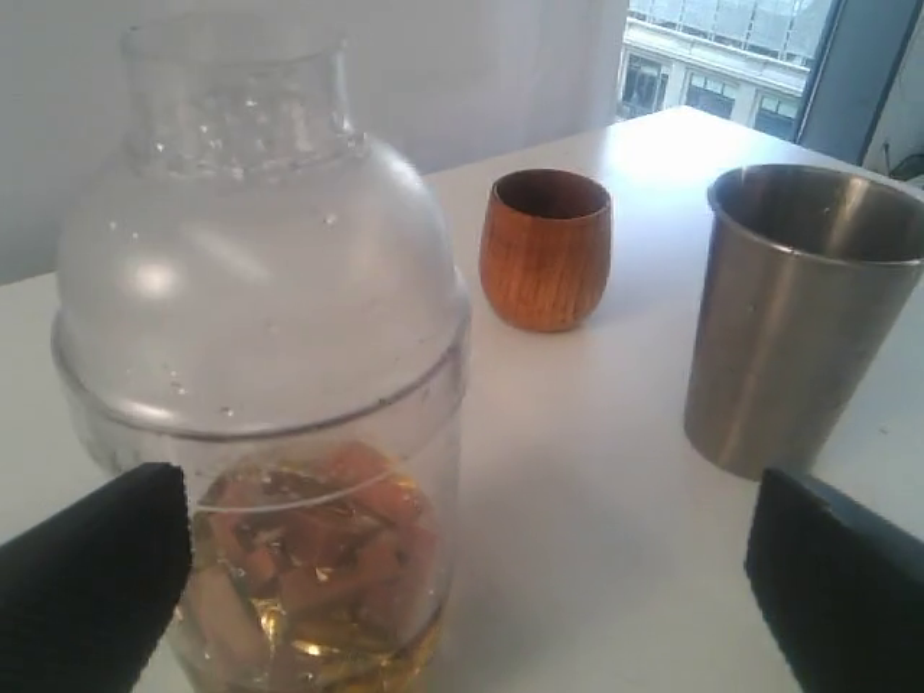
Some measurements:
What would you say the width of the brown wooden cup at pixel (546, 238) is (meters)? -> From the image, the width of the brown wooden cup at pixel (546, 238) is estimated at 0.072 m.
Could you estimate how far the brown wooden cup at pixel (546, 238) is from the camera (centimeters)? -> The estimated depth of the brown wooden cup at pixel (546, 238) from the camera is 37.4 cm.
